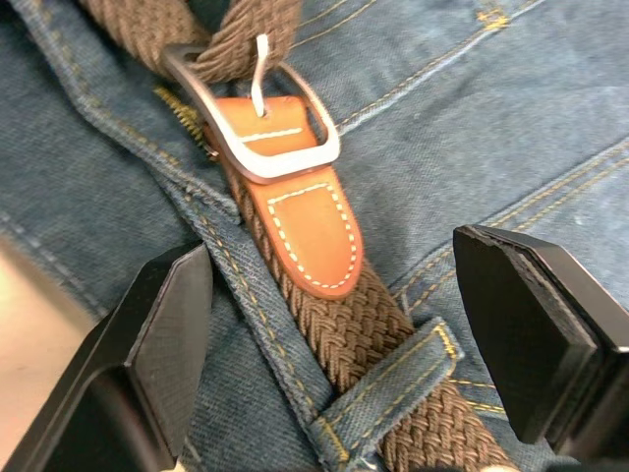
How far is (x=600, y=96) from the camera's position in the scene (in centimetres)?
19.2

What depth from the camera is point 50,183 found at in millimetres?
94

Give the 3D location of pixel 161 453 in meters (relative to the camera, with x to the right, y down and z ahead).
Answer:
(-0.027, 0.039, 0.067)

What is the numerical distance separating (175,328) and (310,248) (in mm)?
41

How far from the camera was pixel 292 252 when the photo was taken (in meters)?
0.099

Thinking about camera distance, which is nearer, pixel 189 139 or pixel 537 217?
pixel 189 139

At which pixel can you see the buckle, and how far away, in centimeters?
[307, 159], 10.5 centimeters

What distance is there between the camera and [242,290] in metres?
0.096

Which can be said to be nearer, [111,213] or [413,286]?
[111,213]

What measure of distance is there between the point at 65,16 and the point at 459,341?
141mm

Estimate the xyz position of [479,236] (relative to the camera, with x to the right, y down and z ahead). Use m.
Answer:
(0.039, 0.001, 0.092)

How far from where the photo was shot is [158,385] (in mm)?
64

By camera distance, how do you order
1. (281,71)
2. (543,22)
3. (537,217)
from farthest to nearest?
(543,22), (537,217), (281,71)

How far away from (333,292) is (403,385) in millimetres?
30

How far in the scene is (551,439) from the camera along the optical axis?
67 mm

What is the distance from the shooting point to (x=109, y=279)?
0.095m

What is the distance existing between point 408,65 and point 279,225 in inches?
3.64

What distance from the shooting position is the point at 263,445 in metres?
0.092
